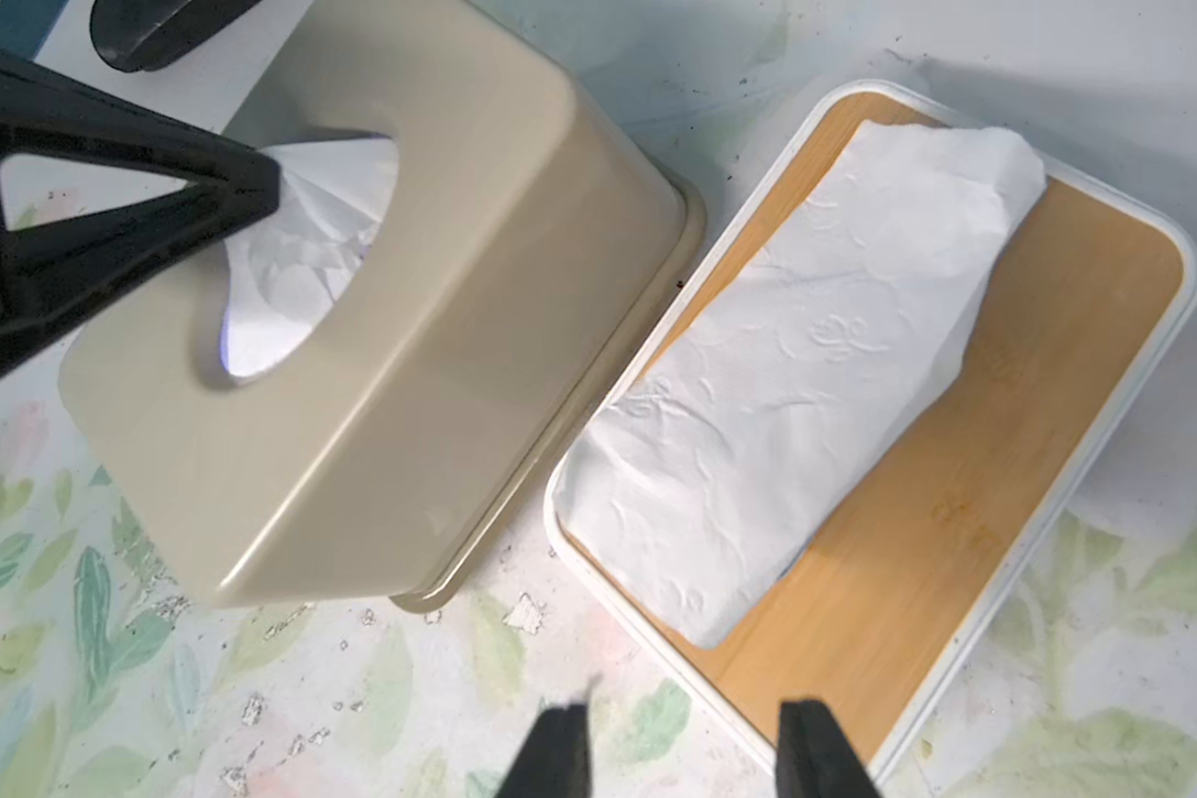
Length of the white tissue paper at (705, 474) (longest side)?
[1] 6.8 centimetres [2] 27.9 centimetres [3] 13.8 centimetres
Answer: [3] 13.8 centimetres
Can you tell how far the white tissue paper at (705, 474) is from the camera?
[1] 4.3 centimetres [2] 2.2 centimetres [3] 16.8 centimetres [4] 8.5 centimetres
Answer: [3] 16.8 centimetres
Does a 3 centimetres opening suffice to grasp the white tissue paper at (705, 474) across its width?
[1] Yes [2] No
Answer: [2] No
